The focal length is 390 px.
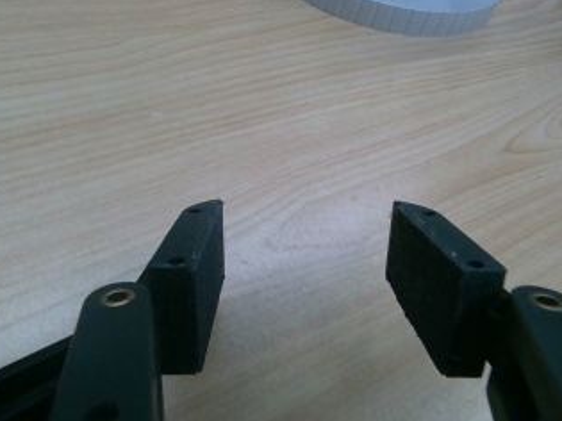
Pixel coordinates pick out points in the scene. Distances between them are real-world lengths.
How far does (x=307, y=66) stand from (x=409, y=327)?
0.137m

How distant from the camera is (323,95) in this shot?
187 mm

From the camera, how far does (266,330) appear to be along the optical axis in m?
0.115

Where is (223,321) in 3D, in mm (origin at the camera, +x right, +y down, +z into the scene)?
(-17, 33, 114)

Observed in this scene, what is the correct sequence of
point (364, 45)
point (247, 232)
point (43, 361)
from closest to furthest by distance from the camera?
point (43, 361)
point (247, 232)
point (364, 45)

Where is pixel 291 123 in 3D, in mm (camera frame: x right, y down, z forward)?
(5, -38, 171)

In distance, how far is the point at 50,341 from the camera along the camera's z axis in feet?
0.336

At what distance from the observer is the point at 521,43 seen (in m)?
0.256

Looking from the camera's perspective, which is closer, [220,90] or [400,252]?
[400,252]

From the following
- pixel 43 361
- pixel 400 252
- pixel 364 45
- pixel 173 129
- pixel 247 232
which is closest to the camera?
pixel 43 361

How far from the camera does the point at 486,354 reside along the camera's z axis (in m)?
0.073

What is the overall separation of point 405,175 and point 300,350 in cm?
8.9

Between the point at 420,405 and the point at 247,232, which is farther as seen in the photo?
the point at 247,232

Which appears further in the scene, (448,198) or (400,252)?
(448,198)

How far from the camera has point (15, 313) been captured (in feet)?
0.344

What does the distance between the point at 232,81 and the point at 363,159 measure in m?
0.072

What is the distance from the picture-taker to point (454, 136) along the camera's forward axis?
185 mm

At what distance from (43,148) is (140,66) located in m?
0.061

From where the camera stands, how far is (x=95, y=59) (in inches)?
6.83

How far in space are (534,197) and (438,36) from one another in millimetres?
125

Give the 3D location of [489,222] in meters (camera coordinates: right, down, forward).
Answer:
(0.083, 0.005, 0.157)

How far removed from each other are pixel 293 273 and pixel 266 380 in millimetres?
35

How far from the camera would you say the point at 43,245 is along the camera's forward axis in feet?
0.387
